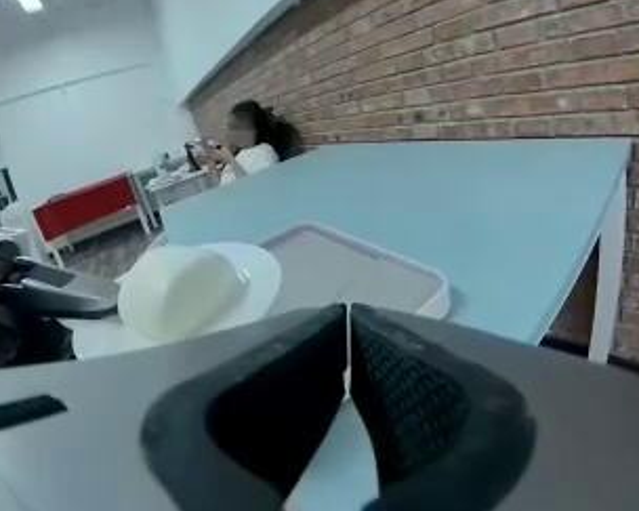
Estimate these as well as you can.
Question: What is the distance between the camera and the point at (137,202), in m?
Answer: 3.606 metres.

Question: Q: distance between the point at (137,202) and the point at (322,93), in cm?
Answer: About 317.3 centimetres.

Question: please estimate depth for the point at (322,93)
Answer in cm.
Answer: 133.2 centimetres or so.

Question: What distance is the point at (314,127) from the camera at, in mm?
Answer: It's 1534 millimetres away.

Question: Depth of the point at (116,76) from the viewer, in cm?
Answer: Close to 350.0 centimetres.

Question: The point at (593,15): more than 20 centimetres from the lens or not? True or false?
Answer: True.

